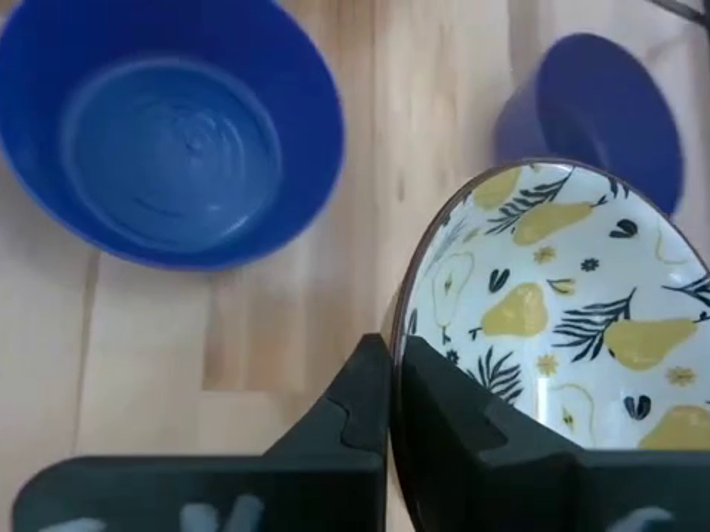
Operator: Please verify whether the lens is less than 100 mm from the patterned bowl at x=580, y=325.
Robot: Nope
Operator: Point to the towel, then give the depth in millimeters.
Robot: Not in frame
